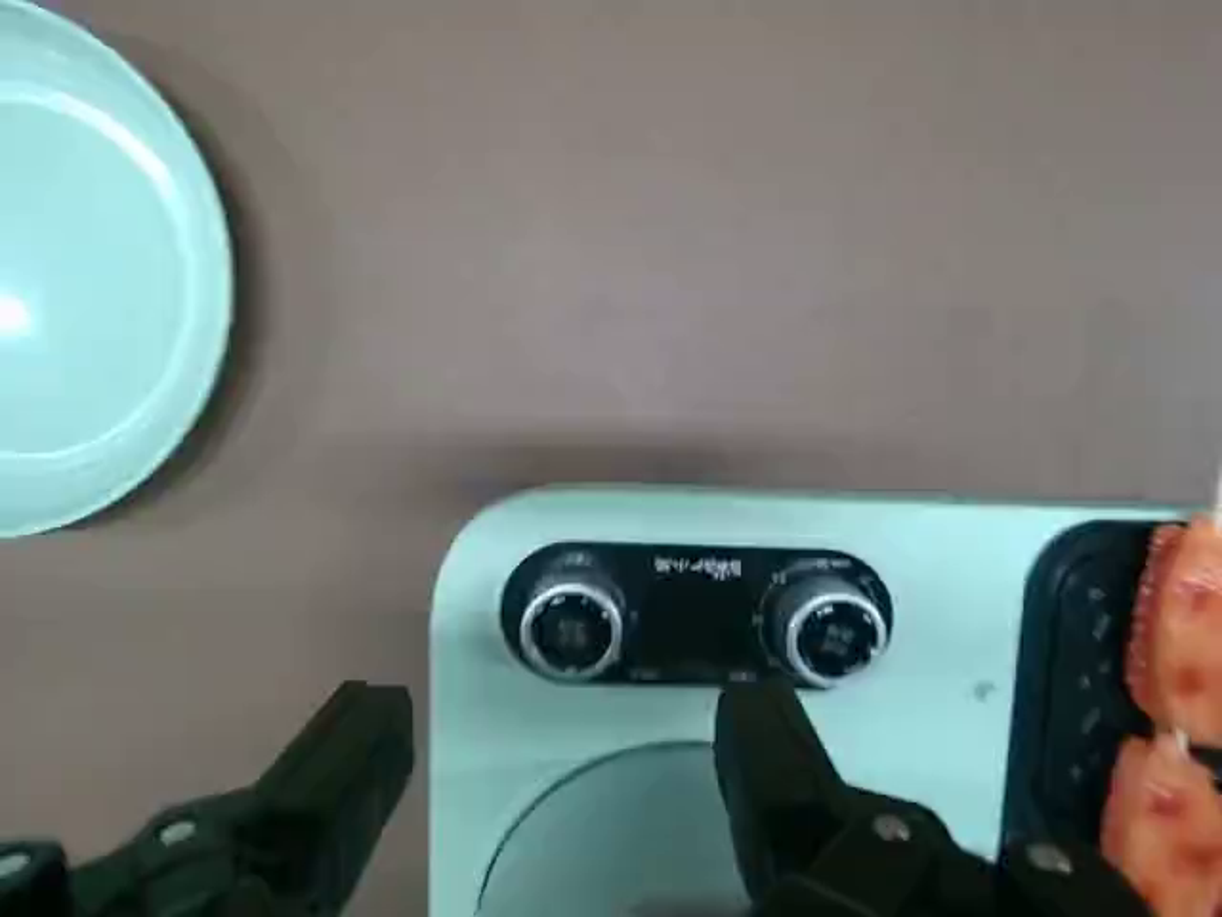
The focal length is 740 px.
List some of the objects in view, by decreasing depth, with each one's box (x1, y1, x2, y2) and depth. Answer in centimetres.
1. light green plate: [0, 0, 233, 537]; 28.7 cm
2. meat skewer: [1100, 476, 1222, 917]; 24.5 cm

